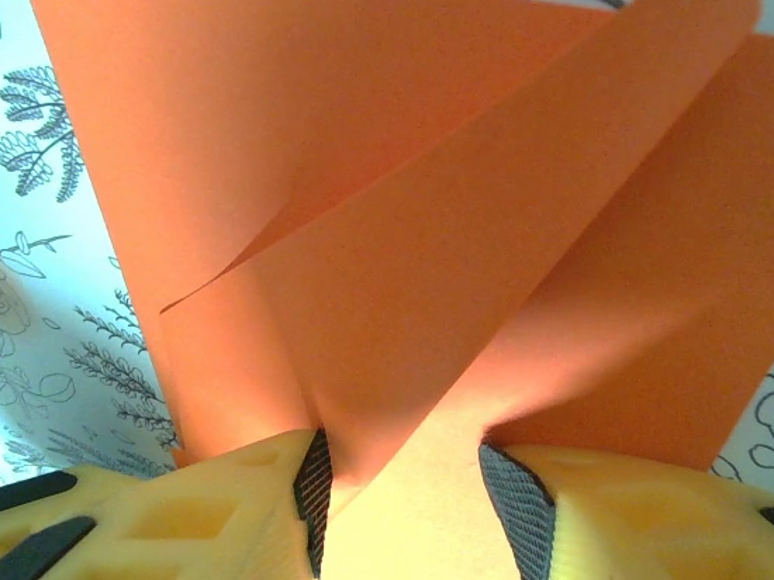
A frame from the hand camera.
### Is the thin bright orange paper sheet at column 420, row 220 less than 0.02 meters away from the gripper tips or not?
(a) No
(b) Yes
(a) No

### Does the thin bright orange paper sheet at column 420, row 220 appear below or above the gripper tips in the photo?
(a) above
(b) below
(a) above

